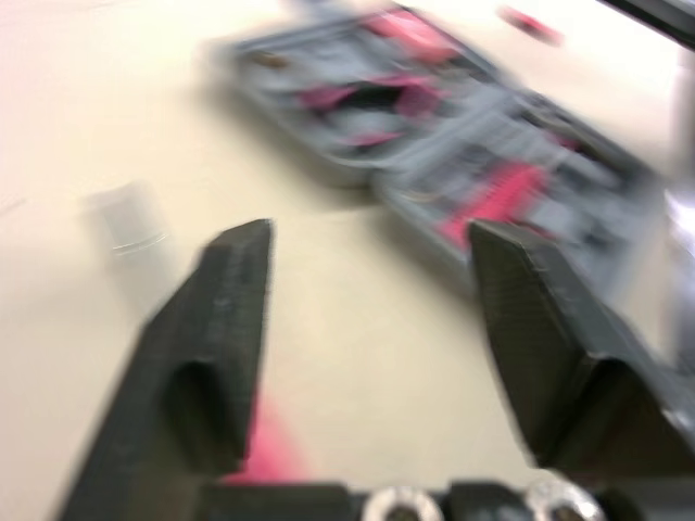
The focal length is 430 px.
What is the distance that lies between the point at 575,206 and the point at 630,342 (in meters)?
0.221

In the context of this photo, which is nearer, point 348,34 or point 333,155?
point 333,155

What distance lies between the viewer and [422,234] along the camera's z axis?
20.8cm

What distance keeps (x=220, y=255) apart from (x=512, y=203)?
0.206m

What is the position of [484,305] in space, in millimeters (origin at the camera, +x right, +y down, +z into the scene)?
(29, 10, 90)

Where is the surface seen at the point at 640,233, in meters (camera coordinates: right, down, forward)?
(0.179, -0.016, 0.260)

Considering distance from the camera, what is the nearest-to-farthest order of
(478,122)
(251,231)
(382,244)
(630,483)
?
(630,483) < (251,231) < (382,244) < (478,122)

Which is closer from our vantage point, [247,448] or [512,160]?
[247,448]

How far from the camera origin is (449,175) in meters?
0.248

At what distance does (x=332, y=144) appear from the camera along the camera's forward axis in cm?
23.9

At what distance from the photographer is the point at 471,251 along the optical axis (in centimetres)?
9.9

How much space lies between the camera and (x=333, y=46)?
32.1cm

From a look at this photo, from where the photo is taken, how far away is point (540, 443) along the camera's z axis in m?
0.068

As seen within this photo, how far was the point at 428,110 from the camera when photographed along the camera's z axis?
29.4 cm

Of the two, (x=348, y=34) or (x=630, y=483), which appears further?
(x=348, y=34)

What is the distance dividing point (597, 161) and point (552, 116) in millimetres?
53

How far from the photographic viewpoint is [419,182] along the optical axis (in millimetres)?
236

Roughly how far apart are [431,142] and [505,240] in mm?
204

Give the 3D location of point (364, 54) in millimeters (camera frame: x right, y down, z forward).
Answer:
(12, -156, 324)

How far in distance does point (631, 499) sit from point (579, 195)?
0.808 ft

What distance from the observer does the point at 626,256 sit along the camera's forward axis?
9.40 inches

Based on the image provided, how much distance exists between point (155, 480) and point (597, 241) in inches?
9.93

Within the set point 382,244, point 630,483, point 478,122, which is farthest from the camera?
point 478,122
